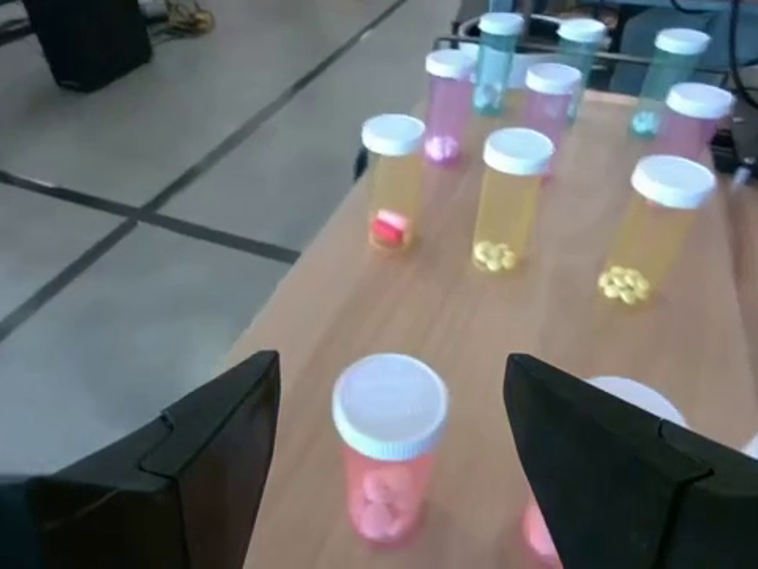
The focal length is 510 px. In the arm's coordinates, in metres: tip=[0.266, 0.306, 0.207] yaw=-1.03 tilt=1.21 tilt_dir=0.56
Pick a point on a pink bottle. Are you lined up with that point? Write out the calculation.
Pink bottle: at (386, 448)
Going straight down, the gripper lands at: (402, 414)
Gap right in the picture ≈ -0.004 m
Gap up in the picture ≈ -0.007 m
Picture right, in the arm's axes = (cos(yaw), sin(yaw)) = (cos(-1.03), sin(-1.03)) = (0.515, -0.857)
Picture up, in the arm's axes = (-sin(yaw), cos(yaw)) = (0.857, 0.515)
Move = gap right × picture right + gap up × picture up = -0.004 × (0.515, -0.857) + (-0.007) × (0.857, 0.515) = (-0.008, 0.000) m
Goal = tip + move = (0.266, 0.306) + (-0.008, 0.000) = (0.258, 0.306) m
Distance to move = √((-0.008)² + 0.000²) = 0.008 m
Lined up (within 0.02 m)? 0.008 < 0.02, so yes
